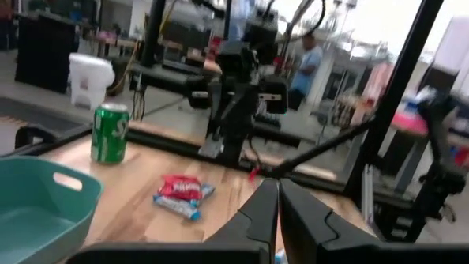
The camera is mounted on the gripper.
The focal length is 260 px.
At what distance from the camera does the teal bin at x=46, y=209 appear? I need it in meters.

Approximately 0.362 metres.

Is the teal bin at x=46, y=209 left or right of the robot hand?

Left.

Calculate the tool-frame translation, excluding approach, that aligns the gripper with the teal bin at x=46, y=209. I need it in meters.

0.310 metres to the left / 0.155 metres down.

